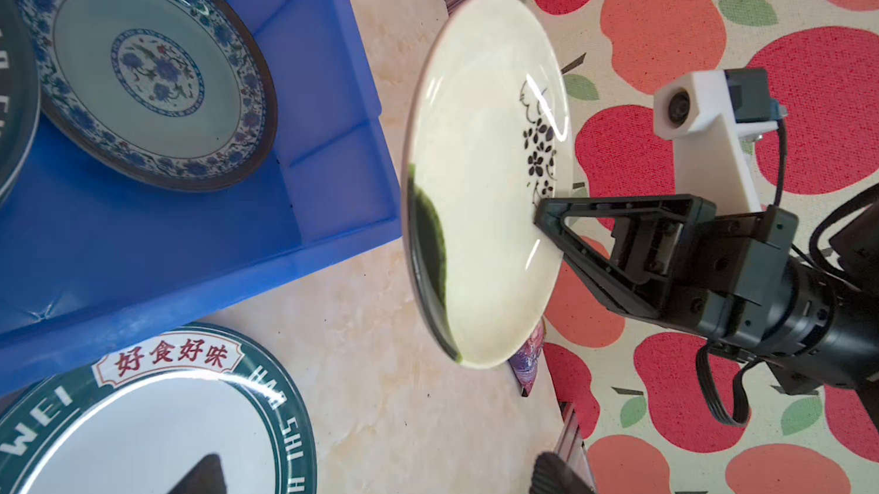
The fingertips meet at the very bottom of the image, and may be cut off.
Distance of the plate located at (489, 142) from the gripper fingertips?
Answer: 14.6 cm.
Distance of the blue plastic bin located at (101, 259) from the gripper fingertips?
Answer: 19.0 cm.
